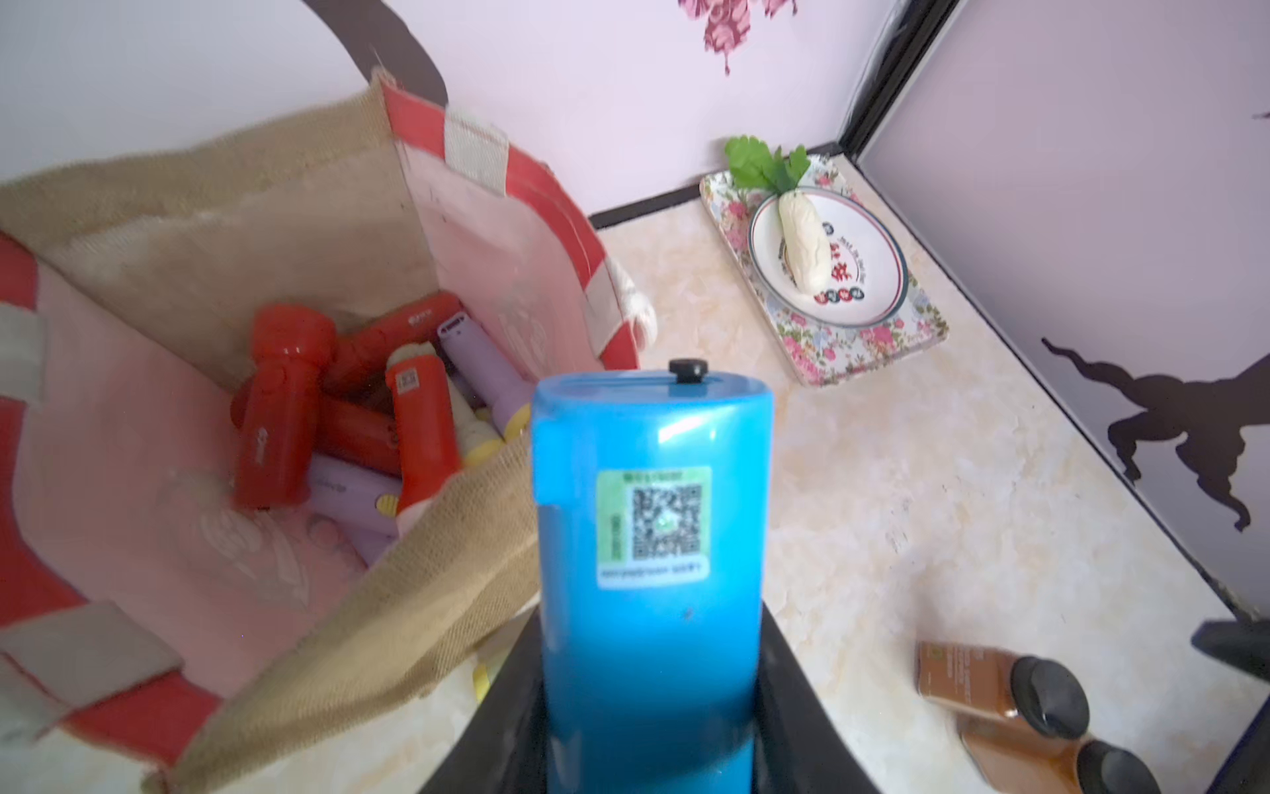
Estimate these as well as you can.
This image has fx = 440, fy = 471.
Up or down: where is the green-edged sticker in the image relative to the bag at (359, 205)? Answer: down
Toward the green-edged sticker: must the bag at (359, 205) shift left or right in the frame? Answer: right
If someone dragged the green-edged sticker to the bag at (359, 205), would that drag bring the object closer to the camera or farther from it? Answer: farther
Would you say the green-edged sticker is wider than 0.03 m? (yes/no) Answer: no
